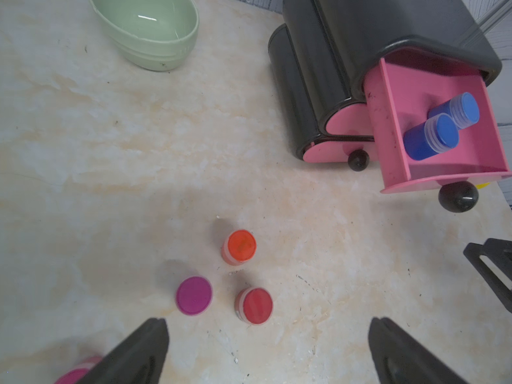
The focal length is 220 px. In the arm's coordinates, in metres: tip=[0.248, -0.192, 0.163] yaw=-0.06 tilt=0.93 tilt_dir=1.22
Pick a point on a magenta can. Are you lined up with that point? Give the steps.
Magenta can: at (193, 295)
Where the gripper would land if lowered vertically: (207, 309)
Error right in the image ≈ -0.018 m
Error up in the image ≈ 0.012 m
Image right, in the arm's axes = (cos(yaw), sin(yaw)) = (cos(-0.06), sin(-0.06)) = (0.998, -0.060)
Image up, in the arm's axes = (-sin(yaw), cos(yaw)) = (0.060, 0.998)
Move = error right × image right + error up × image up = -0.018 × (0.998, -0.060) + 0.012 × (0.060, 0.998) = (-0.017, 0.013) m
Target = tip + move = (0.248, -0.192) + (-0.017, 0.013) = (0.231, -0.179) m
Length of the move = √((-0.017)² + 0.013²) = 0.021 m
Lined up (within 0.02 m)? 0.021 ≥ 0.02, so no
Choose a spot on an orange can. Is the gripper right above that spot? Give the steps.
Orange can: at (239, 246)
Where the gripper would land if lowered vertically: (207, 309)
Error right in the image ≈ 0.022 m
Error up in the image ≈ 0.054 m
Image right, in the arm's axes = (cos(yaw), sin(yaw)) = (cos(-0.06), sin(-0.06)) = (0.998, -0.060)
Image up, in the arm's axes = (-sin(yaw), cos(yaw)) = (0.060, 0.998)
Move = error right × image right + error up × image up = 0.022 × (0.998, -0.060) + 0.054 × (0.060, 0.998) = (0.025, 0.053) m
Target = tip + move = (0.248, -0.192) + (0.025, 0.053) = (0.273, -0.139) m
Length of the move = √(0.025² + 0.053²) = 0.059 m
Lined up (within 0.02 m)? 0.059 ≥ 0.02, so no
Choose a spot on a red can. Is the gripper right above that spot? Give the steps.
Red can: at (255, 305)
Where the gripper would land if lowered vertically: (207, 309)
Error right in the image ≈ 0.040 m
Error up in the image ≈ 0.004 m
Image right, in the arm's axes = (cos(yaw), sin(yaw)) = (cos(-0.06), sin(-0.06)) = (0.998, -0.060)
Image up, in the arm's axes = (-sin(yaw), cos(yaw)) = (0.060, 0.998)
Move = error right × image right + error up × image up = 0.040 × (0.998, -0.060) + 0.004 × (0.060, 0.998) = (0.040, 0.002) m
Target = tip + move = (0.248, -0.192) + (0.040, 0.002) = (0.288, -0.190) m
Length of the move = √(0.040² + 0.002²) = 0.040 m
Lined up (within 0.02 m)? 0.040 ≥ 0.02, so no
